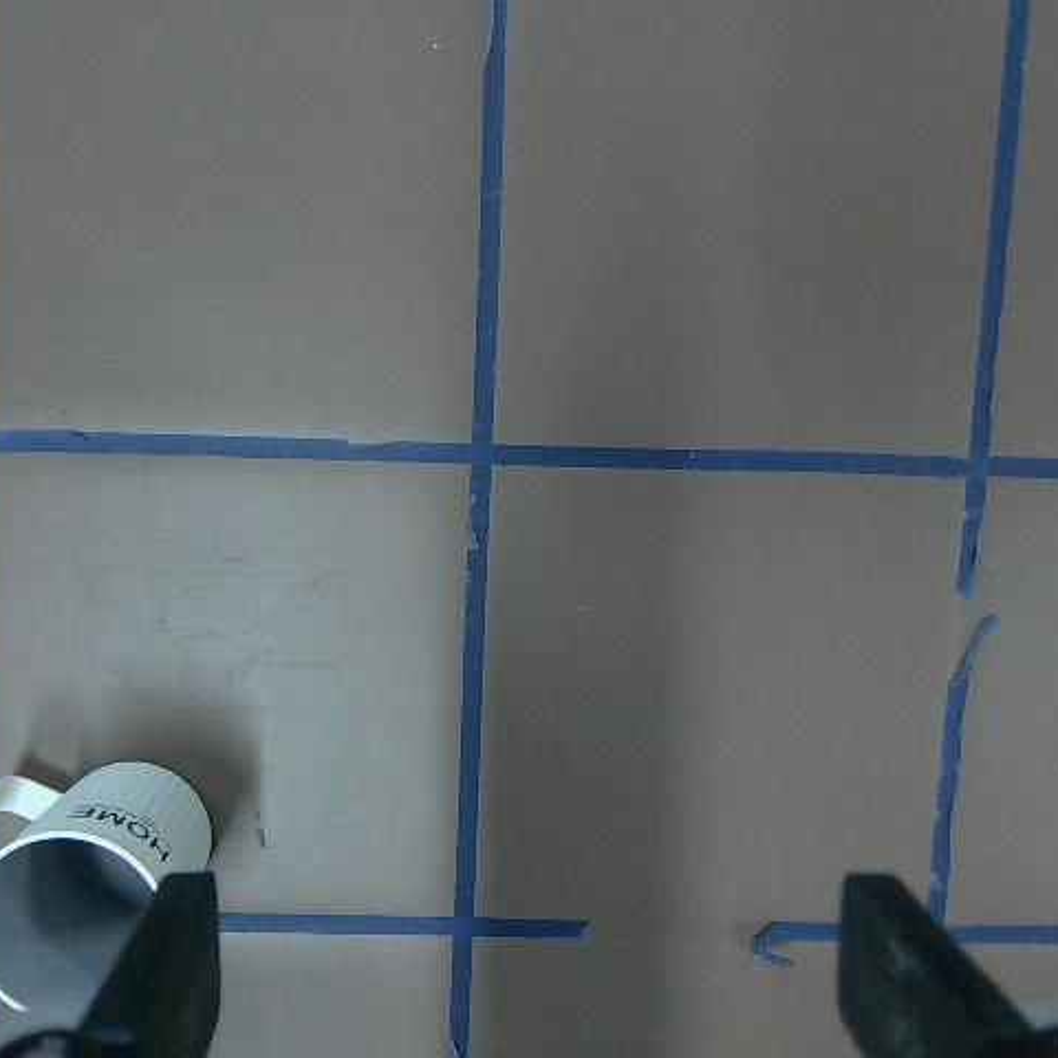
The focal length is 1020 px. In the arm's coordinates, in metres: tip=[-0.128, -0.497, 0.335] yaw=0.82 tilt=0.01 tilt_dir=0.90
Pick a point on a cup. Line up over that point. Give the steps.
Cup: at (56, 902)
Spot straight below the gripper: (459, 577)
Gap right in the picture ≈ -0.190 m
Gap up in the picture ≈ -0.143 m
Picture right, in the arm's axes = (cos(yaw), sin(yaw)) = (cos(0.82), sin(0.82)) = (0.682, 0.731)
Picture up, in the arm's axes = (-sin(yaw), cos(yaw)) = (-0.731, 0.682)
Move = gap right · picture right + gap up · picture up = -0.190 · (0.682, 0.731) + (-0.143) · (-0.731, 0.682) = (-0.025, -0.236) m
Goal = tip + move = (-0.128, -0.497) + (-0.025, -0.236) = (-0.153, -0.733) m
Length of the move = √((-0.025)² + (-0.236)²) = 0.237 m
Already lined up (within 0.02 m)? 0.237 ≥ 0.02, so no
